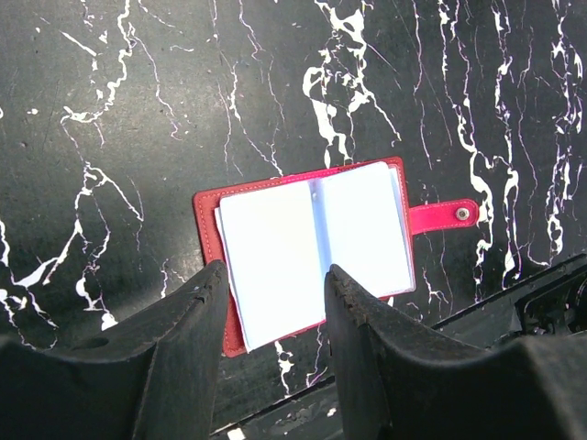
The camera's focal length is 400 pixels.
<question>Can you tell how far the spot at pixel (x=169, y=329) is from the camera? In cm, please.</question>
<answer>I'd say 8.3 cm.</answer>
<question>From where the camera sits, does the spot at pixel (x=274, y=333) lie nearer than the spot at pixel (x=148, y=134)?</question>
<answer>No.</answer>
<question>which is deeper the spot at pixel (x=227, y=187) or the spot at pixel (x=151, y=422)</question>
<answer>It's the spot at pixel (x=227, y=187).</answer>
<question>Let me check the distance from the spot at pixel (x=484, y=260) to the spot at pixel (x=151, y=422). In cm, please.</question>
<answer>Straight line: 35.5 cm.</answer>
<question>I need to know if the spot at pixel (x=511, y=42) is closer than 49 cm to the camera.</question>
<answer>Yes.</answer>
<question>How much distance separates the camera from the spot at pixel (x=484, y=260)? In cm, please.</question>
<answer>It's 36.0 cm away.</answer>
